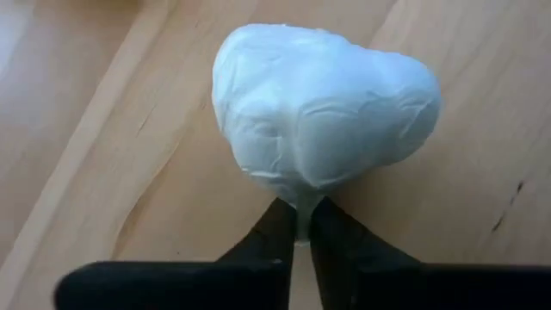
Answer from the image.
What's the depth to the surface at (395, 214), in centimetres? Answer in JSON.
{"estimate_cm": 10.1}
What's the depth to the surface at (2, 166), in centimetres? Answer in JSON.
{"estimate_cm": 12.5}
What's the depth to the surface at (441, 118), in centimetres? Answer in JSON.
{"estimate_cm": 9.8}
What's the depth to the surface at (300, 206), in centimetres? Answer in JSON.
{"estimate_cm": 8.8}
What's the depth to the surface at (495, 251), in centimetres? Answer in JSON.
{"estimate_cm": 9.6}
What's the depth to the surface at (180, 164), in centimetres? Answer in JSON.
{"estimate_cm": 11.2}
